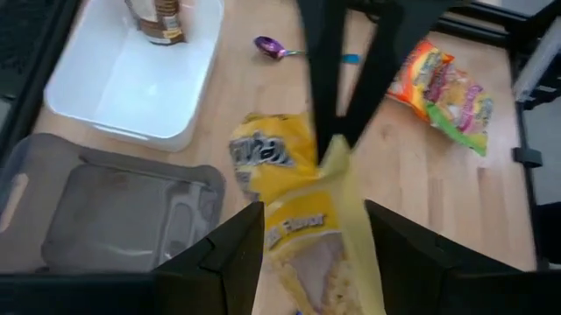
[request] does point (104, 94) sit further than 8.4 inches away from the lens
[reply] yep
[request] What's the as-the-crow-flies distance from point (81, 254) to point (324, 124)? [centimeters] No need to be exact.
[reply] 35 centimeters
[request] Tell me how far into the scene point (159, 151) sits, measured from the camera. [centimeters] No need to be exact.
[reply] 36 centimeters
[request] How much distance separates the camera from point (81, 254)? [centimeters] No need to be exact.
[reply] 32 centimeters
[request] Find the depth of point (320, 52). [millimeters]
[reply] 83 millimeters
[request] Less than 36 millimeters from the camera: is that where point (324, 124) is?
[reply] nope
